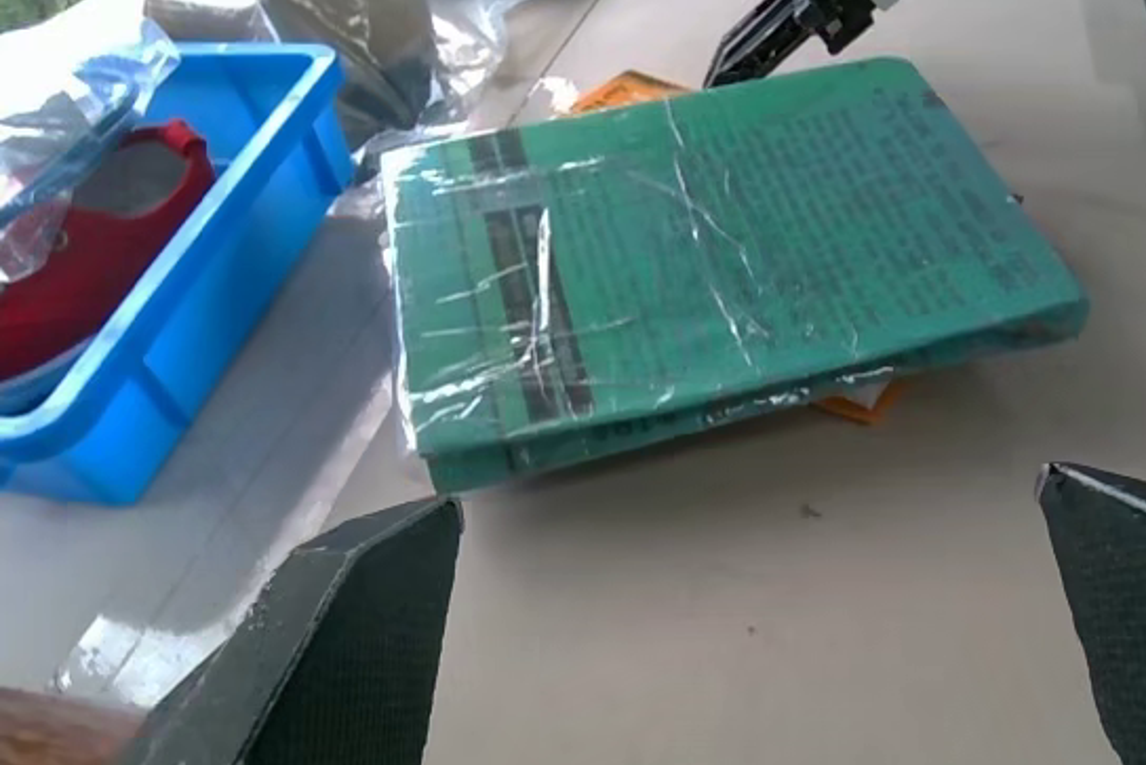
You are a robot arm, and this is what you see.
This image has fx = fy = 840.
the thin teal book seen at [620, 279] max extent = 23.2 cm
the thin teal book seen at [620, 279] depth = 30.3 cm
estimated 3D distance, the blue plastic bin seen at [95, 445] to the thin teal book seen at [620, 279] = 19.1 cm
